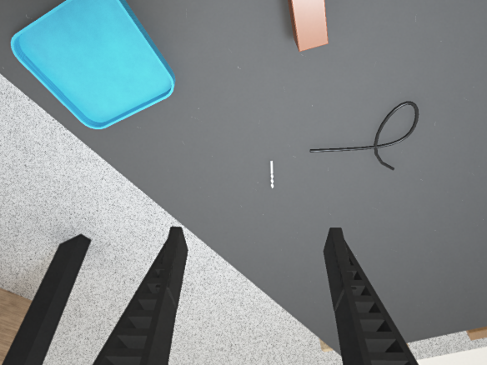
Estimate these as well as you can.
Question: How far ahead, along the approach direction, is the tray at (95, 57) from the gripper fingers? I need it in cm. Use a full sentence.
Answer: In the pointing direction, the distance still to close between the jaws and the tray is 32.4 cm.

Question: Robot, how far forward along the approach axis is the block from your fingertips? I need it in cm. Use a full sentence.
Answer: Looking down the gripper's axis, the fingertips are behind the block by 29.8 cm.

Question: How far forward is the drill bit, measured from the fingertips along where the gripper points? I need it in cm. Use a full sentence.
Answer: Looking down the gripper's axis, the fingertips are behind the drill bit by 33.2 cm.

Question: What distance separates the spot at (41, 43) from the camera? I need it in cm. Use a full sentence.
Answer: From the viewpoint of this photo, the spot at (41, 43) is 39.5 cm away.

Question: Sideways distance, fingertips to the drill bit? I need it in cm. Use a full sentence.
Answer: The left/right gap between the gripper fingers and the drill bit measures 3.3 cm to the right.

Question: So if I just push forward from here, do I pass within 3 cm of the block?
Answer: No

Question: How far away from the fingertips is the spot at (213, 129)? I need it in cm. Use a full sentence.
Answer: Measured at the fingertips, my distance to the spot at (213, 129) is 38.3 cm.

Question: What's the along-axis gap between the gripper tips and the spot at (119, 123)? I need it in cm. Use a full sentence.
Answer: Only counting the approach direction, the spot at (119, 123) is forward of the fingertip plane by 32.5 cm.

